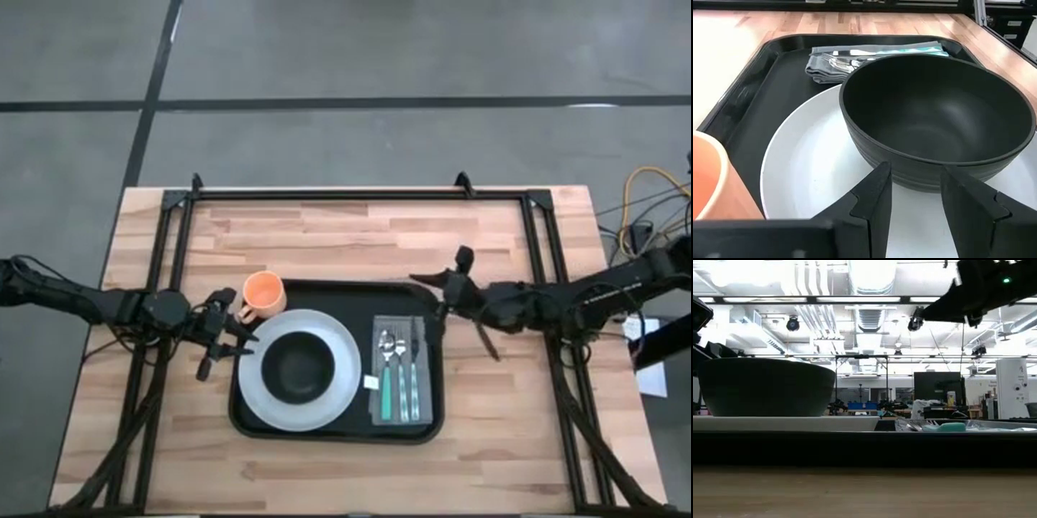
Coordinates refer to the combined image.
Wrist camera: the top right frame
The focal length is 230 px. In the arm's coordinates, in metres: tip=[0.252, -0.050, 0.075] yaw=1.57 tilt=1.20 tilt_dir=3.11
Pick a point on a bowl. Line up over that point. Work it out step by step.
Bowl: at (936, 114)
Going straight down, the gripper lands at: (902, 249)
Error right in the image ≈ 0.037 m
Error up in the image ≈ 0.124 m
Image right, in the arm's axes = (cos(yaw), sin(yaw)) = (cos(1.57), sin(1.57)) = (0.001, 1.000)
Image up, in the arm's axes = (-sin(yaw), cos(yaw)) = (-1.000, 0.001)
Move = error right × image right + error up × image up = 0.037 × (0.001, 1.000) + 0.124 × (-1.000, 0.001) = (-0.124, 0.037) m
Target = tip + move = (0.252, -0.050) + (-0.124, 0.037) = (0.128, -0.013) m
Distance to move = √((-0.124)² + 0.037²) = 0.129 m
Lined up before moving (within 0.02 m)? 0.129 ≥ 0.02, so no
